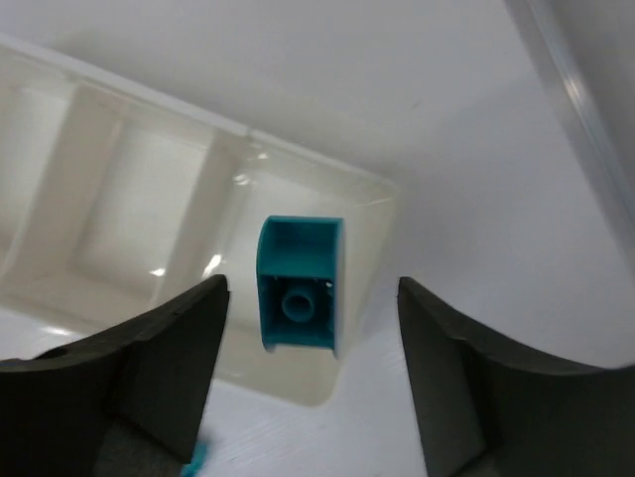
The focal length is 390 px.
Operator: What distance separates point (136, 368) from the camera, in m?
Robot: Around 0.079 m.
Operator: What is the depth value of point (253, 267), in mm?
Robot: Around 309 mm.
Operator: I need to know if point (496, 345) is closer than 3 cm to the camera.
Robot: No.
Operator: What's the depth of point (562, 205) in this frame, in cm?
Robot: Around 33.3 cm.
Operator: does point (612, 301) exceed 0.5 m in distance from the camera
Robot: No.
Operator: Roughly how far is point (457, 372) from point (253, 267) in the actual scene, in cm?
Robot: Around 24.6 cm.
